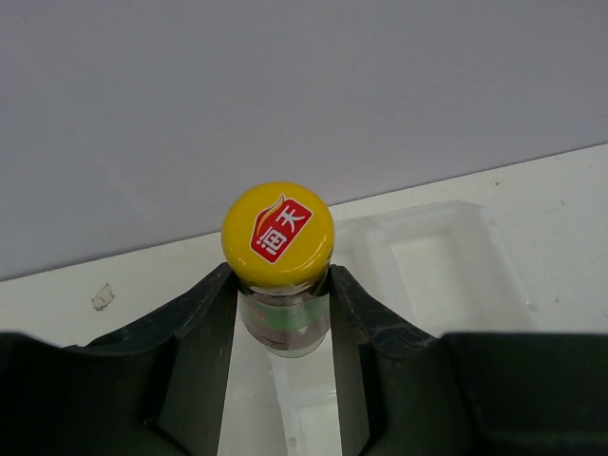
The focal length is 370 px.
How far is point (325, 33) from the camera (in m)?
0.26
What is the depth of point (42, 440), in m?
0.04
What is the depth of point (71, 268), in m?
0.45
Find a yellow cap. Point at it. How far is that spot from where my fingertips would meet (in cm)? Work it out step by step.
Where the fingertips would meet: at (283, 273), depth ~ 14.9 cm
Yellow cap: at (277, 232), depth ~ 11.4 cm
Forward = object depth - fingertip depth = 11.4 - 14.9 = -3.5 cm
Right of the fingertips ~ 0.0 cm
Down from the fingertips ~ -1.7 cm
Distance = sqrt(forward**2 + right**2 + down**2) = sqrt((-3.5)**2 + 0.0**2 + (-1.7)**2) = 3.9 cm
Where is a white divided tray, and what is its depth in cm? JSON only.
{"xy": [435, 261], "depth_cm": 43.7}
